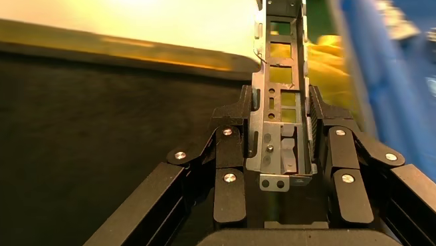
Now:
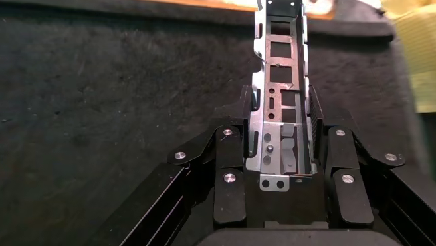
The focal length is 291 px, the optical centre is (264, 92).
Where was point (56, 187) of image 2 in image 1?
[71, 157]
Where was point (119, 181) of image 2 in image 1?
[105, 154]
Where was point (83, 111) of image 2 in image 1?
[83, 119]
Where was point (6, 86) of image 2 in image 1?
[37, 105]
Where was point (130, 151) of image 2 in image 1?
[110, 140]
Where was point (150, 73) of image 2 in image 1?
[121, 99]
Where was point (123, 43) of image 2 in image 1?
[105, 81]
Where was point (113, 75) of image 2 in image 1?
[99, 99]
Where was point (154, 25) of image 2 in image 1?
[123, 71]
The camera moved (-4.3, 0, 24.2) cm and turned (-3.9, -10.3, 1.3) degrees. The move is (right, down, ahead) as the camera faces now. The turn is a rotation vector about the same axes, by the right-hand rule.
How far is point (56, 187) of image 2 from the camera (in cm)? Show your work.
Same point in image 1: (71, 157)
Lens distortion: small
Without the rotation = (71, 157) rotated by (3.9, 10.3, -1.3) degrees = (142, 135)
Disparity in x = 142 - 56 = 86 px
Pixels from centre = 142 - 264 = -122 px
Depth = (focal length * move right - pixels from centre * move ahead) / disparity = (291 * (-4.3) - (-122) * 24.2) / 86 = (-1251.3 - (-2952.4)) / 86 = 1701.1 / 86 = 19.8 cm
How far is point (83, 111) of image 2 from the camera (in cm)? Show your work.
Same point in image 1: (83, 119)
Lens distortion: small
Without the rotation = (83, 119) rotated by (3.9, 10.3, -1.3) degrees = (150, 101)
Disparity in x = 150 - 83 = 67 px
Pixels from centre = 150 - 264 = -114 px
Depth = (focal length * move right - pixels from centre * move ahead) / disparity = (291 * (-4.3) - (-114) * 24.2) / 67 = (-1251.3 - (-2758.8)) / 67 = 1507.5 / 67 = 22.5 cm
